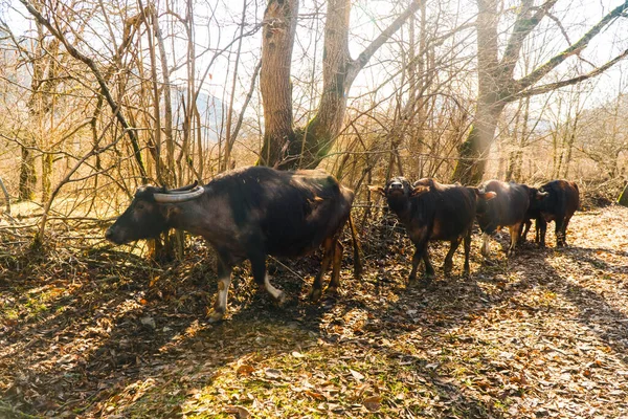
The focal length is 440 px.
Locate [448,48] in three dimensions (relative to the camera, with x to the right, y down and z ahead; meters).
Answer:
(2.45, -2.93, 8.00)

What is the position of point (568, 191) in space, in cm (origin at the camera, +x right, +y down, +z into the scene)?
(619, -45, 1066)

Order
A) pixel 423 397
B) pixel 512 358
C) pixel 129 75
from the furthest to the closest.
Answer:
1. pixel 129 75
2. pixel 512 358
3. pixel 423 397

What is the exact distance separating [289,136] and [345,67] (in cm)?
178

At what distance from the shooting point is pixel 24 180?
9.35m

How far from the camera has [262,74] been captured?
24.6 ft

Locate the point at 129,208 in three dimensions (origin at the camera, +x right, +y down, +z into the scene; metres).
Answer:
(-2.09, -0.01, 4.97)

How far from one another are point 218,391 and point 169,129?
3802 mm

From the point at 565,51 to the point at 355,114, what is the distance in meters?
7.73

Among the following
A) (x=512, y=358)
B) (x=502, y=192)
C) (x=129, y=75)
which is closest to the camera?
(x=512, y=358)

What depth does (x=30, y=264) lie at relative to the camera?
589 centimetres

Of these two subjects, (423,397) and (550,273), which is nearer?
(423,397)

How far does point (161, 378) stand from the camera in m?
3.98

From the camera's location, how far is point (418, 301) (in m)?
6.48

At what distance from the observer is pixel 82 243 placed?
641 centimetres

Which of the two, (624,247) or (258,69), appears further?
(624,247)

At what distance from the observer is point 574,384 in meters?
4.25

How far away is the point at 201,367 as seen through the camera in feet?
13.7

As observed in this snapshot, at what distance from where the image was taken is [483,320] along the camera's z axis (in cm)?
579

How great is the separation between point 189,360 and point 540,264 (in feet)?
23.6

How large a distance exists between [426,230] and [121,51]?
5267 mm

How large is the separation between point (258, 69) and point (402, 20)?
10.4ft
